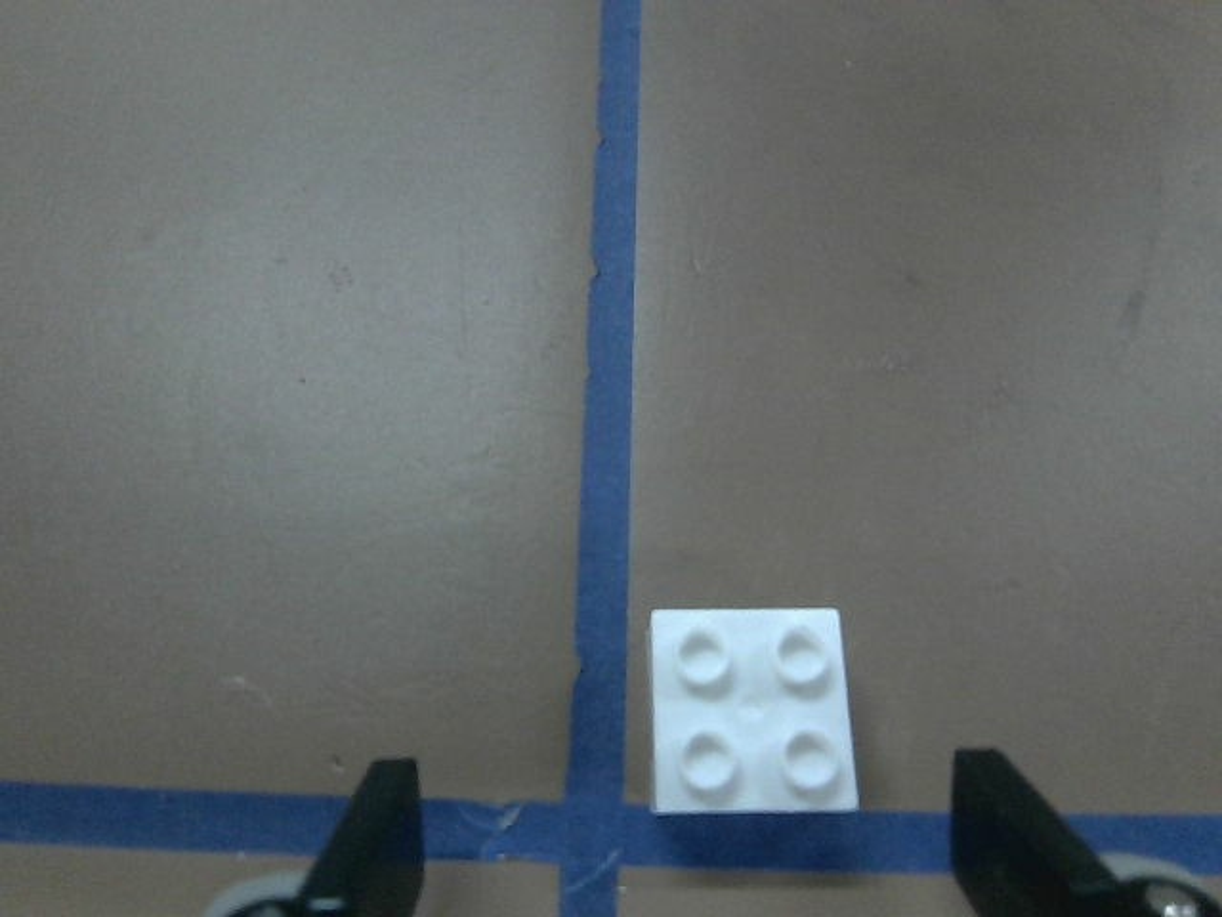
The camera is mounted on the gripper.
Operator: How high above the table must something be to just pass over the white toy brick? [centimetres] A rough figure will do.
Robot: 2 centimetres.
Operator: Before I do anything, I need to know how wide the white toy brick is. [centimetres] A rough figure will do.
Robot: 3 centimetres.
